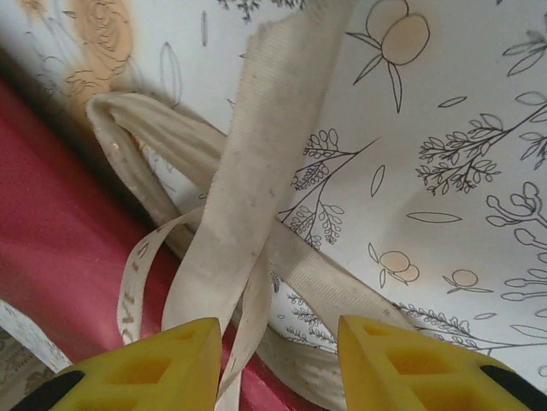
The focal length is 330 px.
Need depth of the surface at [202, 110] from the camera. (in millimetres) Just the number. 112
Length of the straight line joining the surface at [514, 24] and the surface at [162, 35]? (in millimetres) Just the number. 93
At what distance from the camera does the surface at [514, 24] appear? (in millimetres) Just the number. 65
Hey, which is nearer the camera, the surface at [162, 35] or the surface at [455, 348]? surface at [455, 348]
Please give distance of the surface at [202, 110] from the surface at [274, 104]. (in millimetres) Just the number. 30
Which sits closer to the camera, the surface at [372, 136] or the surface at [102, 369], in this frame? surface at [102, 369]
